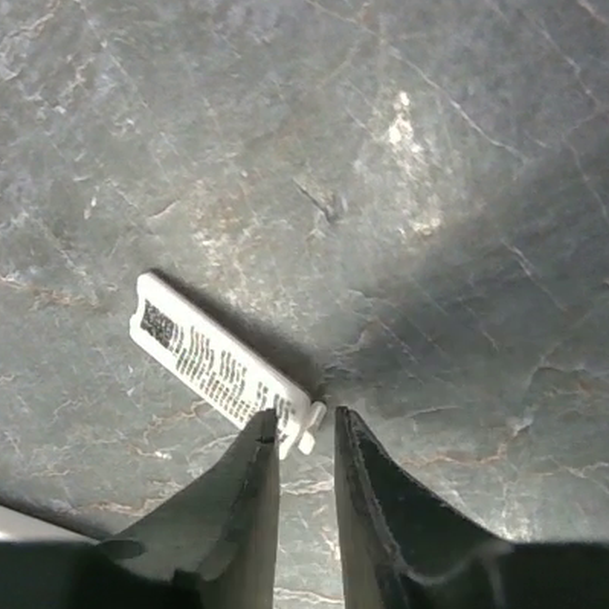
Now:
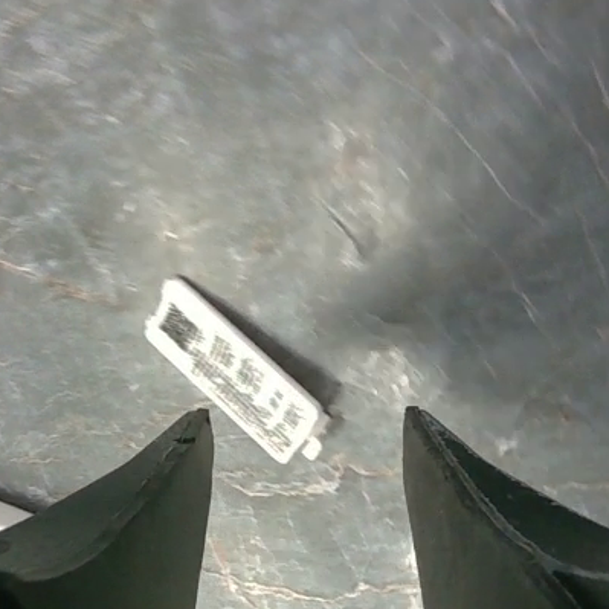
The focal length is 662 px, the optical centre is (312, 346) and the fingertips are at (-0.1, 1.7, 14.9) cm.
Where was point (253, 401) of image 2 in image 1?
[241, 396]
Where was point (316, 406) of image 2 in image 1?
[303, 397]
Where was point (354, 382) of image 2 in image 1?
[344, 366]
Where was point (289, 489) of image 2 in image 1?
[297, 487]
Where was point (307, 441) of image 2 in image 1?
[301, 435]
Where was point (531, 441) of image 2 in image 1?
[548, 418]
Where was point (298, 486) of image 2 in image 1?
[306, 483]
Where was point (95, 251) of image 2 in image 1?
[69, 252]
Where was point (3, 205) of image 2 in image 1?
out of view
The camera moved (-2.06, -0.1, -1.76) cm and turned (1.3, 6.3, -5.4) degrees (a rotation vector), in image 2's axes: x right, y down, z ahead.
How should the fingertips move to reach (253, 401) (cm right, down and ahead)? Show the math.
Same point in image 1: (241, 396)
Lens distortion: small
With the camera's turn undone = (241, 396) rotated by (-1.3, -6.3, 5.4) degrees = (161, 402)
Parallax in x = 161 − 253 = -92 px
Pixels from centre = 161 − 312 = -151 px
Depth = (focal length × move right − pixels from centre × move ahead) / parallax = (662 × (-2.06) − (-151) × (-1.76)) / (-92) = (-1363.72 − 265.76) / (-92) = -1629.48 / (-92) = 17.7 cm
Right of the camera = (x − centre x) × depth / focal length = (253 − 312) × 17.7 / 662 = -1.6 cm
Down from the camera = (y − centre y) × depth / focal length = (401 − 346) × 17.7 / 662 = 1.5 cm
Offset = (right, down, depth) − fingertips = (-1.6, 1.5, 17.7) − (-0.1, 1.7, 14.9) = (-1.5, -0.2, 2.8) cm
If I closed now, would that point be between the fingertips? no
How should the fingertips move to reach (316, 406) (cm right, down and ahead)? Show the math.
Same point in image 1: (303, 397)
Lens distortion: small
With the camera's turn undone = (303, 397) rotated by (-1.3, -6.3, 5.4) degrees = (224, 408)
Parallax in x = 224 − 316 = -92 px
Pixels from centre = 224 − 312 = -88 px
Depth = (focal length × move right − pixels from centre × move ahead) / parallax = (662 × (-2.06) − (-88) × (-1.76)) / (-92) = (-1363.72 − 154.88) / (-92) = -1518.6 / (-92) = 16.5 cm
Right of the camera = (x − centre x) × depth / focal length = (316 − 312) × 16.5 / 662 = 0.1 cm
Down from the camera = (y − centre y) × depth / focal length = (406 − 346) × 16.5 / 662 = 1.5 cm
Offset = (right, down, depth) − fingertips = (0.1, 1.5, 16.5) − (-0.1, 1.7, 14.9) = (0.2, -0.2, 1.6) cm
If I closed now, would that point be between the fingertips? maybe
